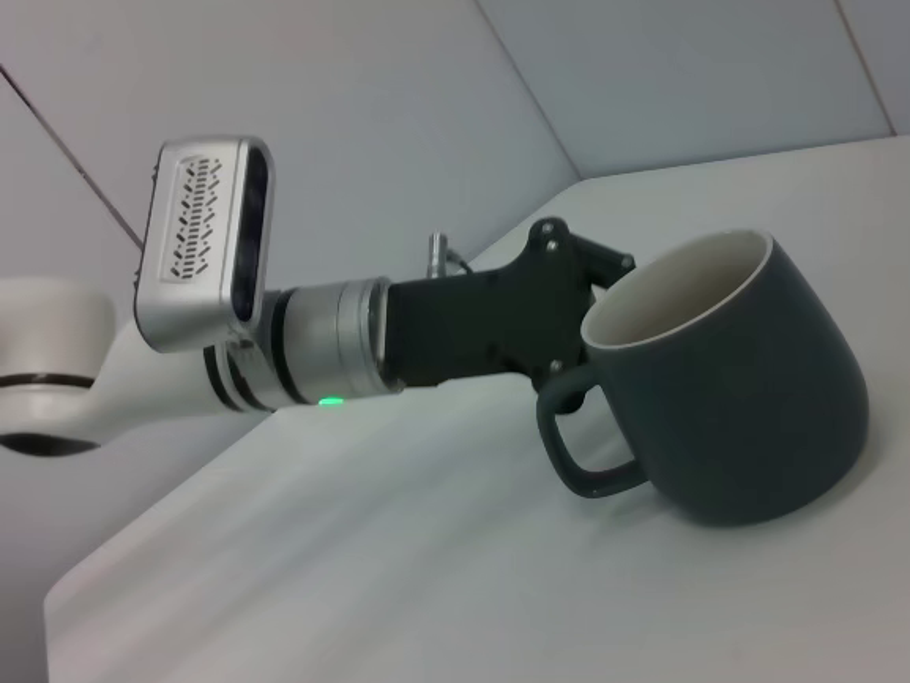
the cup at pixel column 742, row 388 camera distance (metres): 0.34
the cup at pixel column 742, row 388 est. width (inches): 5
